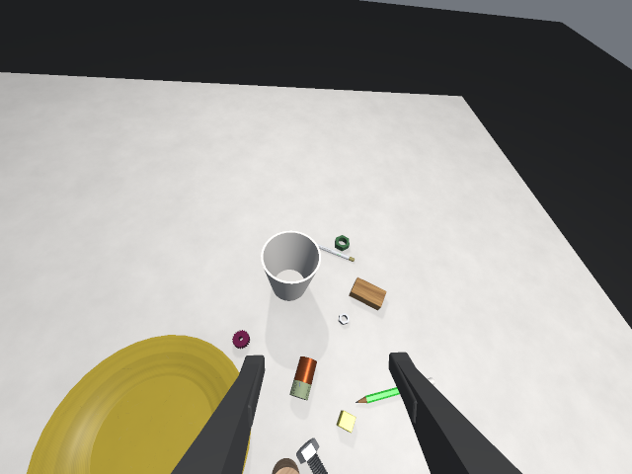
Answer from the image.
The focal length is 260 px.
Q: how about the bolt, up or down from the gripper axis in the gripper cam?
A: Down, in the camera frame.
Q: Could you work out the full three-part move from my fingertips to the battery? Round it.
A: 1 in left, 6 in down and 8 in forward to reach the battery.
Q: State whether the plate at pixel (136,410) appears left or right of the gripper.
A: Left, that's it.
Q: L/R offset to the spot at pixel (32,420) from the tips? Round it.
A: For the spot at pixel (32,420): 14 in left.
Q: Along the tool's pointing axis, how far past the tip is the gear? Round it.
A: It's 9 in.
Q: Lining up with the cube at (346,421) — what's the left/right and up/down move for the gripper? Round it.
A: That's 2 in right and 8 in down.
